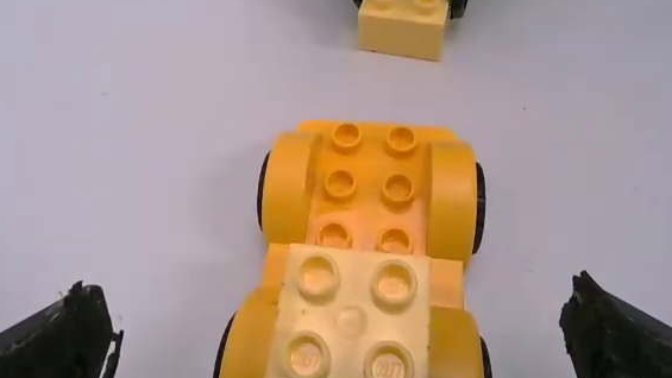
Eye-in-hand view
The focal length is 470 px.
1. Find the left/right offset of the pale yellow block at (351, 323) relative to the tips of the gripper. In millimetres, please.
I'd say 4mm right.
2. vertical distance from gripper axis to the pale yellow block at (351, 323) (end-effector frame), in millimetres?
Move 2mm down.
